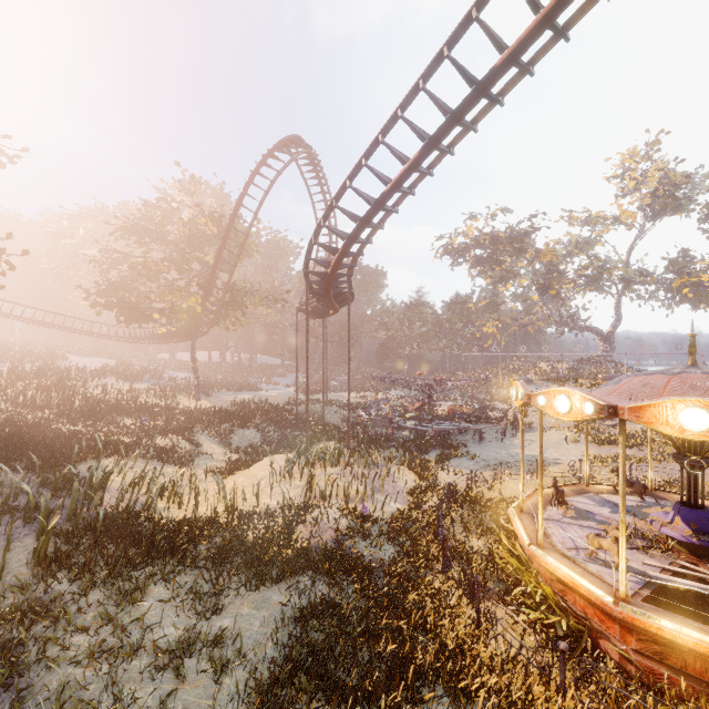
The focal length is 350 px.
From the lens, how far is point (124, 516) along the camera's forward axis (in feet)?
32.9

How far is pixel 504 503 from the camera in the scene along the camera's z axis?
1420 centimetres

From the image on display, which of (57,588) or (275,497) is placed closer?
(57,588)

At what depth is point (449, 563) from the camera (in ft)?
31.0

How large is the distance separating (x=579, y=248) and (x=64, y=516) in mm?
58207

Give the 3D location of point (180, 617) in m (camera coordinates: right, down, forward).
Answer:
(-3.38, 5.09, 6.86)

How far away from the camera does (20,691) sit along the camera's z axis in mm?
4719

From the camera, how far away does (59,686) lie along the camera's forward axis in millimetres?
4922

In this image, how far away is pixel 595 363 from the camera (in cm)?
5097

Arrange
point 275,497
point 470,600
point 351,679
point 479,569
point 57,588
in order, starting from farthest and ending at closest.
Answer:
point 275,497 > point 479,569 > point 470,600 > point 57,588 > point 351,679

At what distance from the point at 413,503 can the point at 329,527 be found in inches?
194

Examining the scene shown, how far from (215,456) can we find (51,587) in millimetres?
13151

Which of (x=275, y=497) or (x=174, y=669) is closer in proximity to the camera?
(x=174, y=669)

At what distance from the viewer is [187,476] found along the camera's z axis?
16781 millimetres

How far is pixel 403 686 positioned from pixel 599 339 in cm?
5848

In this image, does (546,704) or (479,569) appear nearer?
(546,704)

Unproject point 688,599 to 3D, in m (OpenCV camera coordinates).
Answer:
(7.83, 5.75, 8.31)

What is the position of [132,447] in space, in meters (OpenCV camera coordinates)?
(-10.83, 4.51, 17.28)

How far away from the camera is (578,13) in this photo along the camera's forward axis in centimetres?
834

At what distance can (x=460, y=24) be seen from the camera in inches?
339

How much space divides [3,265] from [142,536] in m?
104

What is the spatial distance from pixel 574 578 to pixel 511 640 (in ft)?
5.82

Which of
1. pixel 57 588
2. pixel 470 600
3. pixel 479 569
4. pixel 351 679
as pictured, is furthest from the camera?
pixel 479 569
